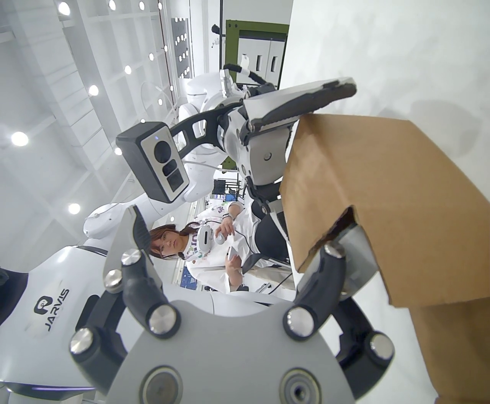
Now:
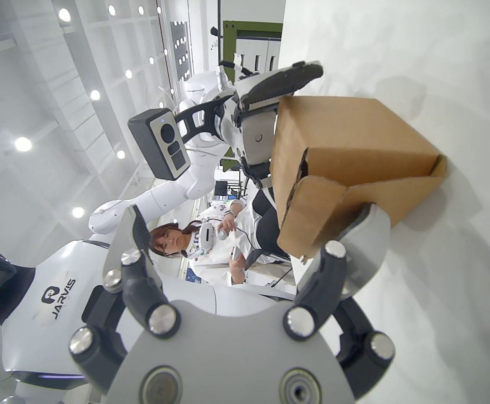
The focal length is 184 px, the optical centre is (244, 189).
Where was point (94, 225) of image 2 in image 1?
[88, 230]
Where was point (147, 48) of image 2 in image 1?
[147, 44]
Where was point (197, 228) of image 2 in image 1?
[195, 230]
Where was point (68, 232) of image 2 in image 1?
[64, 228]
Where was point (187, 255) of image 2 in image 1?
[185, 257]
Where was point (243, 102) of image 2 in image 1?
[254, 124]
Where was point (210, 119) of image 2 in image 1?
[213, 129]
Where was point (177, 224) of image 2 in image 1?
[174, 225]
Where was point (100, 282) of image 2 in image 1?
[96, 289]
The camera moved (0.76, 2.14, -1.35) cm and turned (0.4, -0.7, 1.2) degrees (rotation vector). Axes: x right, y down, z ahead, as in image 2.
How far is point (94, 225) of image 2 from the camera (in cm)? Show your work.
Match in image 1: (88, 230)
Lens distortion: too large to triangulate
Depth by eye ≈ 48.3 cm
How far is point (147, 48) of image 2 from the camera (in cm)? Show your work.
Match in image 1: (147, 44)
Lens distortion: too large to triangulate
Depth by eye ≈ 483.0 cm
